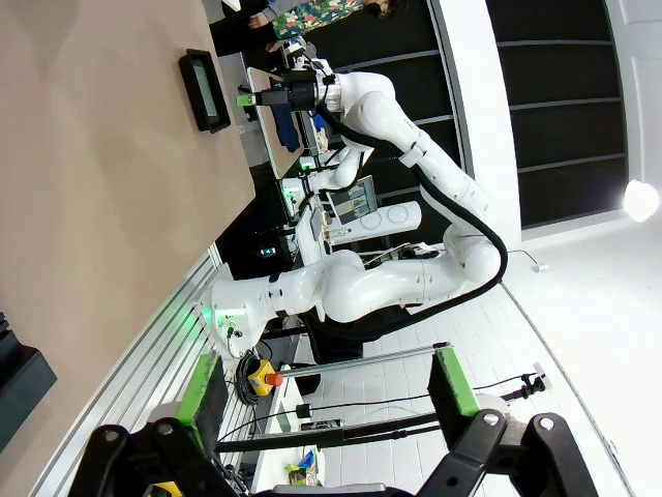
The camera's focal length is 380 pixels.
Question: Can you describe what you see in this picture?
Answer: The sideways view shows a white robot arm beside a light brown table holding a small black tray, with your gripper's green-padded fingers along the bottom edge and a workspace with a person in the background.

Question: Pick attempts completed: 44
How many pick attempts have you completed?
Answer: I have completed 44 pick attempts.

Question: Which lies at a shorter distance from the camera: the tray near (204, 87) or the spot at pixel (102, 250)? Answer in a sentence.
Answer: Of the tray near (204, 87) and the spot at pixel (102, 250), the shallower in depth is the spot at pixel (102, 250).

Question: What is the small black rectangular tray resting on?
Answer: The small black tray is resting on the light brown tabletop.

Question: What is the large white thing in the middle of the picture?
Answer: A robot arm

